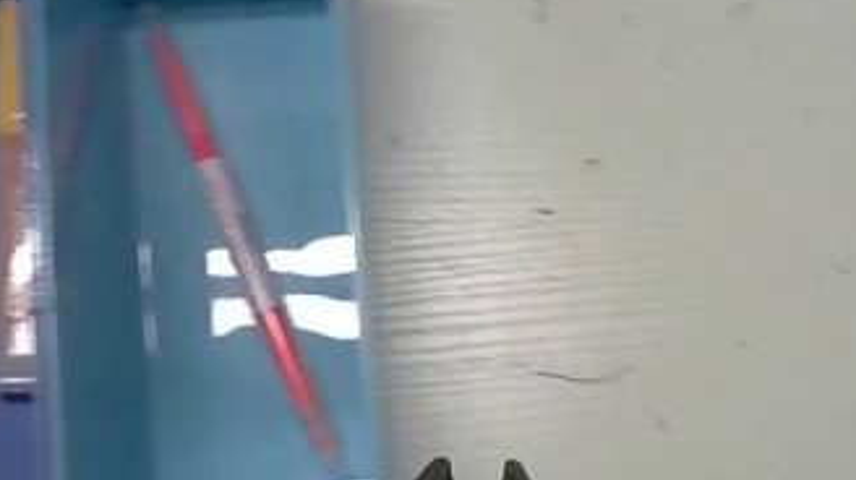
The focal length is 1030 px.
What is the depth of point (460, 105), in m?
0.317
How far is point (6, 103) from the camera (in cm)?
29.0
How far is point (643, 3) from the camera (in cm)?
32.4
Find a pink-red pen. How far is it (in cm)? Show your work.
Pixel: (178, 82)
Endpoints: (146, 8), (330, 460)
Apparent size = sqrt((330 - 146)^2 + (460 - 8)^2) = 488 px
Physical size ≈ 15.0 cm
Depth = focal length * physical size / apparent size = 1030 * 15.0 / 488 = 31.7 cm
